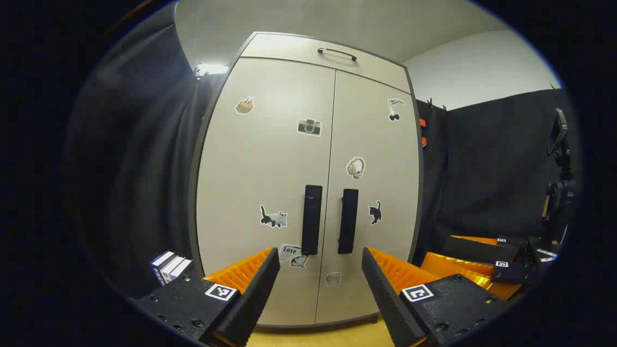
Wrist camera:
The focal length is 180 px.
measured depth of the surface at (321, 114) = 35 centimeters.
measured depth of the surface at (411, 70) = 145 centimeters.
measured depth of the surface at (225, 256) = 28 centimeters.
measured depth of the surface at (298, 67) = 35 centimeters.
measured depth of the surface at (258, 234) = 30 centimeters.
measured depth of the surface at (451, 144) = 95 centimeters.
